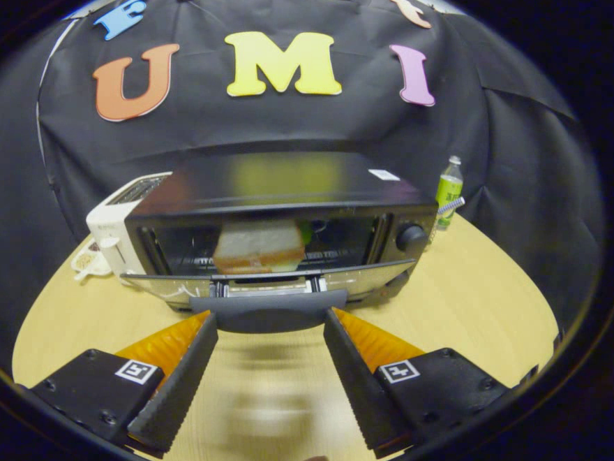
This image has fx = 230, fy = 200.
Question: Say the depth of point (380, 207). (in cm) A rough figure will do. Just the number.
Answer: 20

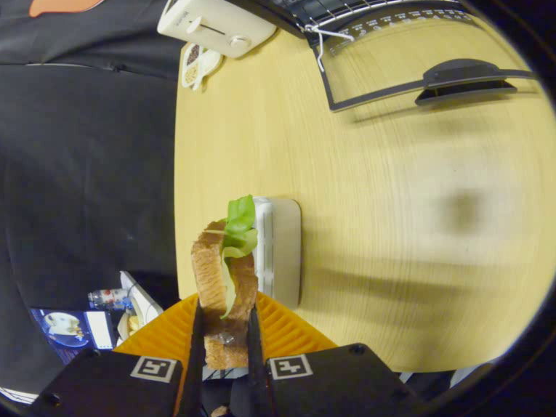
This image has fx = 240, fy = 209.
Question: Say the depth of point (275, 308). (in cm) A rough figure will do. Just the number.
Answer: 12

